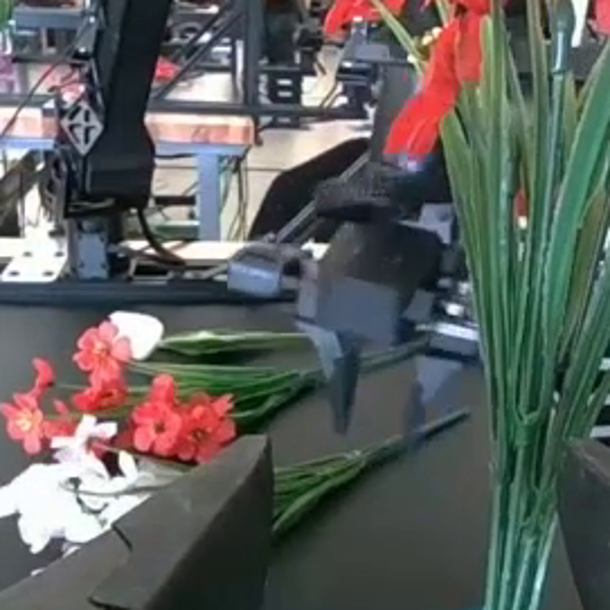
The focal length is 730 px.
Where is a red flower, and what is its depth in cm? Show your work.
Location: (21, 413)
Edges: (15, 394), (35, 451)
Size in the image = √((35 - 15)² + (451 - 394)²) = 60 px
Actual size ≈ 3.7 cm
Distance = focal length · actual size / size in the image = 730 · 3.7 / 60 = 45.0 cm
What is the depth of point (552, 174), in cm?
13.9
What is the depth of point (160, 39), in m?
0.56
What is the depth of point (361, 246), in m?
0.35
